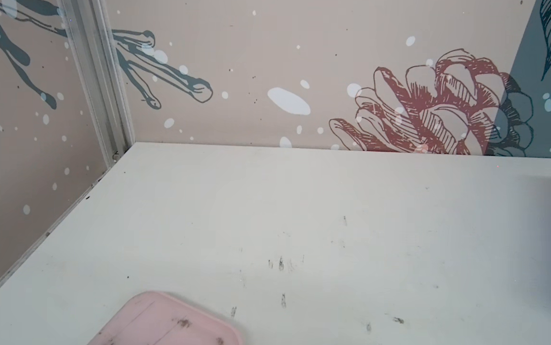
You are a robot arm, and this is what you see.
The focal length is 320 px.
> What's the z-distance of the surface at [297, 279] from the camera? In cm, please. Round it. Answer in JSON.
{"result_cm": 26}
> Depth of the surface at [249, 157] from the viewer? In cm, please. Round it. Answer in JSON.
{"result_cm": 44}
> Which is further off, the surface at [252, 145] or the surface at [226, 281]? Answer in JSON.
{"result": "surface at [252, 145]"}
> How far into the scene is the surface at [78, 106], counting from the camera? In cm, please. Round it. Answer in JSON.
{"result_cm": 43}
